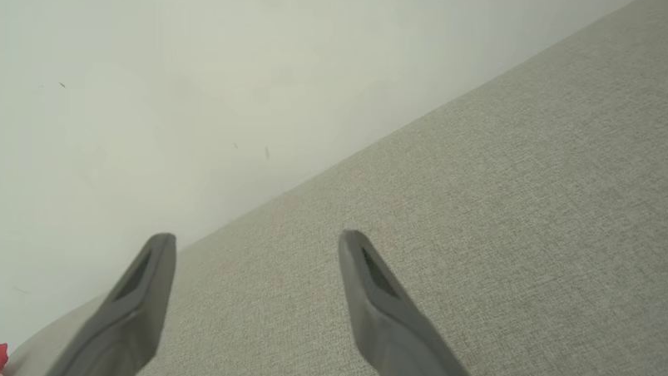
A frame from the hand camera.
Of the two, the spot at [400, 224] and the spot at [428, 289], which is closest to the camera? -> the spot at [428, 289]
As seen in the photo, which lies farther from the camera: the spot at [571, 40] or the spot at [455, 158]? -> the spot at [571, 40]
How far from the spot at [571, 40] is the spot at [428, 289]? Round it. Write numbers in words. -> thirty centimetres
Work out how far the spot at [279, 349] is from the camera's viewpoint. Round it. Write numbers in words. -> twenty-six centimetres
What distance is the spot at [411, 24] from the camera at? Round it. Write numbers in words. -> fifty-three centimetres
